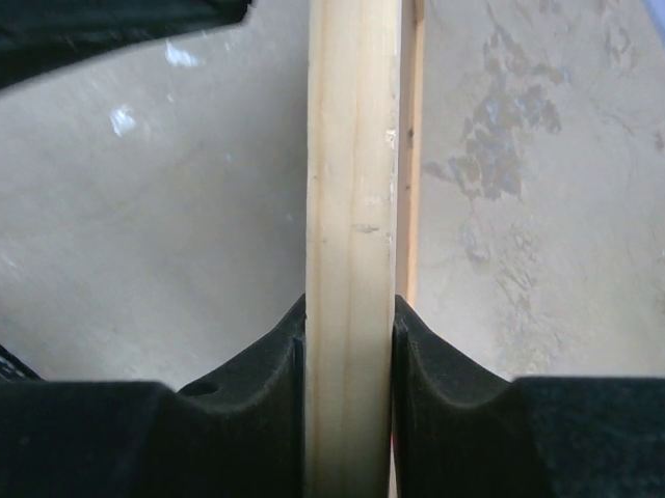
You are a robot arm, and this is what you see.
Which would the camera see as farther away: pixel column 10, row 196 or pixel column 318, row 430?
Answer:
Pixel column 10, row 196
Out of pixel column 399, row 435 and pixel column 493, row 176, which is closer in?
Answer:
Pixel column 399, row 435
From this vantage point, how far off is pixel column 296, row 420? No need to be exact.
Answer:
Approx. 94 mm
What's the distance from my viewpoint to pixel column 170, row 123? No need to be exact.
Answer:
Approx. 373 mm
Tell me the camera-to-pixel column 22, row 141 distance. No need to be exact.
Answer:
Approx. 347 mm
